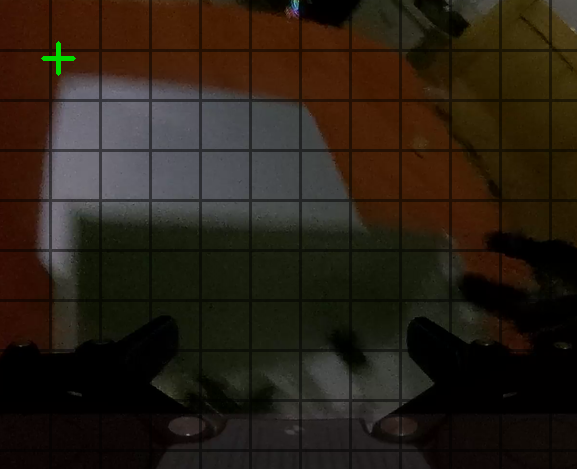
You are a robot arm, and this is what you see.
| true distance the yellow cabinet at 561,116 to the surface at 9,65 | 1134 mm. |
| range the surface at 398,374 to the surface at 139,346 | 324 mm. |
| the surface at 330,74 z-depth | 620 mm. |
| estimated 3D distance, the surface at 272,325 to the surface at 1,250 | 267 mm. |
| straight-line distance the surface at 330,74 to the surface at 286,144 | 271 mm. |
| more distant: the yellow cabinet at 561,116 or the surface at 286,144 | The yellow cabinet at 561,116. |
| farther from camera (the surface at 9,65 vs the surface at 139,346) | The surface at 9,65. |
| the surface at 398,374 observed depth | 352 mm. |
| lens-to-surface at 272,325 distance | 324 mm. |
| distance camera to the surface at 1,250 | 251 mm. |
